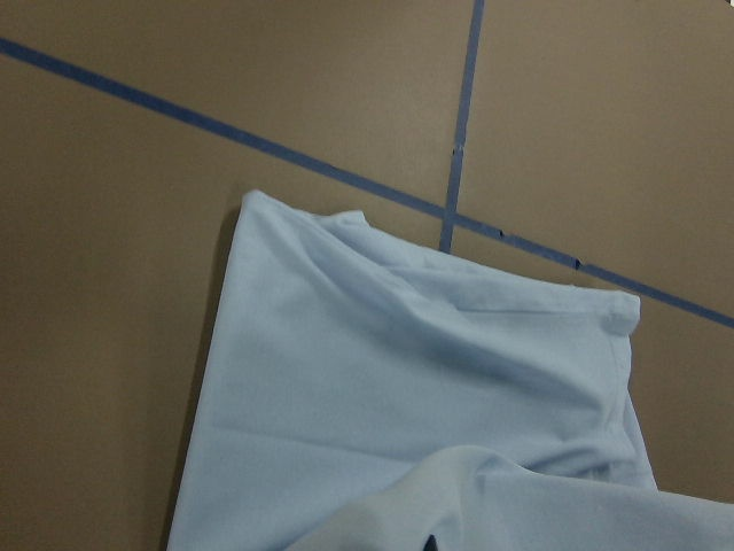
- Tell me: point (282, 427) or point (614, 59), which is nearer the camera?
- Point (282, 427).
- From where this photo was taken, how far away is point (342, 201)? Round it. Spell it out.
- Thirty-nine centimetres.
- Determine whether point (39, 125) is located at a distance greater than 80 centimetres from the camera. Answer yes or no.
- No.
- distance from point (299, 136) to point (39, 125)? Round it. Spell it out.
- Sixteen centimetres.
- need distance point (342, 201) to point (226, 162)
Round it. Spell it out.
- Eight centimetres.
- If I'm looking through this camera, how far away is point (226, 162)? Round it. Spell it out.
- Thirty-six centimetres.
